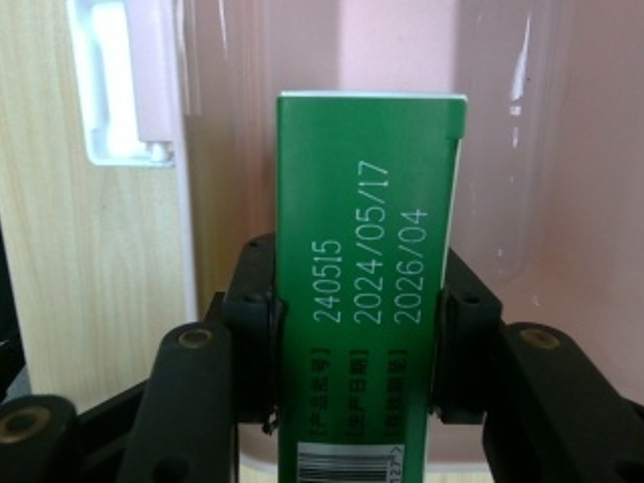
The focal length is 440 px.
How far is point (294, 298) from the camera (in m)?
0.08
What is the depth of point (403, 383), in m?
0.08
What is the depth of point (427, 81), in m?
0.22
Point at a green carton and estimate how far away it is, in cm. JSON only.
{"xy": [367, 262], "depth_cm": 7.4}
